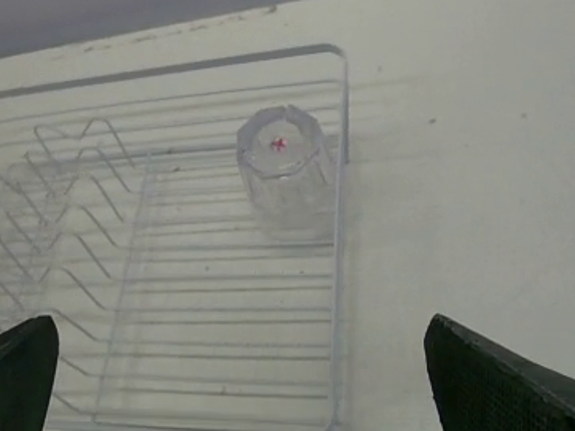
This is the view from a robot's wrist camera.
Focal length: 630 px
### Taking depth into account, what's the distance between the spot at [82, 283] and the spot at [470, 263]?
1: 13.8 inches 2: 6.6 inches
1

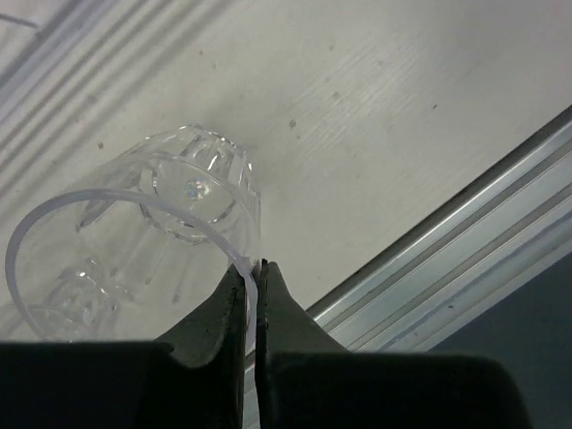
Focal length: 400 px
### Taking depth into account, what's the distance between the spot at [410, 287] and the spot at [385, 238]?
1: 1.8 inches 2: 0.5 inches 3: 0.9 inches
1

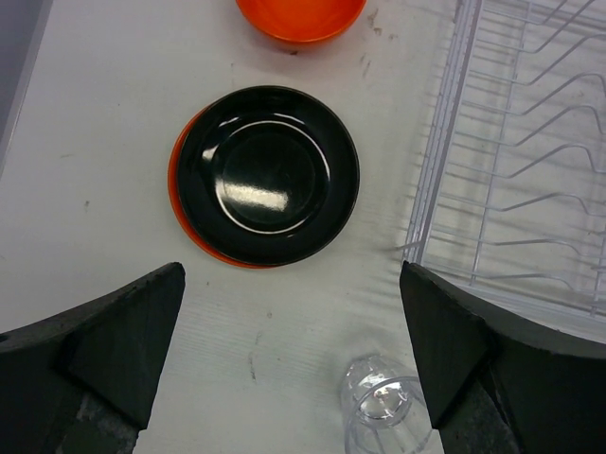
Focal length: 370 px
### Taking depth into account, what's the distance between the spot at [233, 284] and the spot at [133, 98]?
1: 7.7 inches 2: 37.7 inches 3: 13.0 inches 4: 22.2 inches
1

